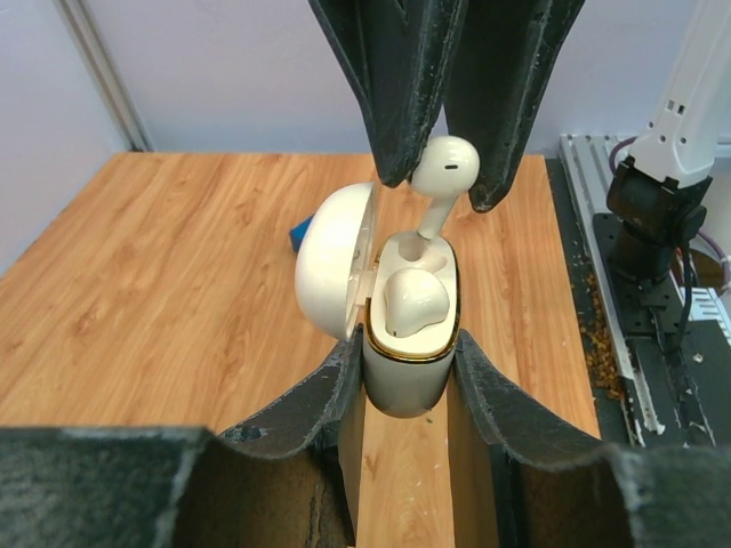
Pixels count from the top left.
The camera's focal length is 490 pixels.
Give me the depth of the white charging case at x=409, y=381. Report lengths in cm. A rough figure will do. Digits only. 11
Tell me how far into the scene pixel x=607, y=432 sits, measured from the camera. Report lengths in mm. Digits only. 436
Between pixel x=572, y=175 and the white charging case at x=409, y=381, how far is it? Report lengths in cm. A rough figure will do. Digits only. 69
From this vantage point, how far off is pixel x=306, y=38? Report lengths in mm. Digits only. 740
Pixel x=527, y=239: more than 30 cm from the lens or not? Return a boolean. True
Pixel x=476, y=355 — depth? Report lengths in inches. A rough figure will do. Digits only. 5
